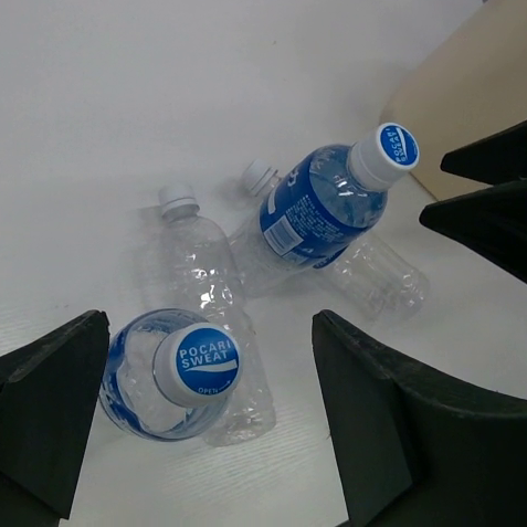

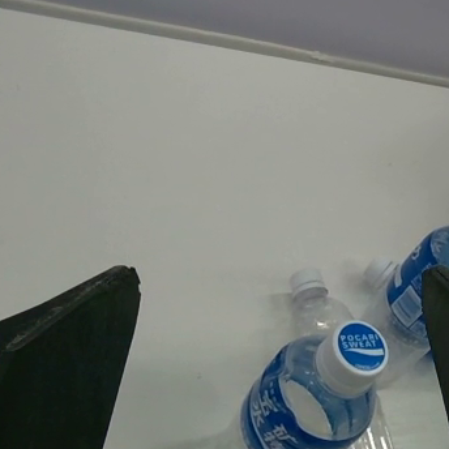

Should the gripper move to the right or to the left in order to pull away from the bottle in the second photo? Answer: Left
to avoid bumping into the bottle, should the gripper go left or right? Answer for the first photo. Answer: Right
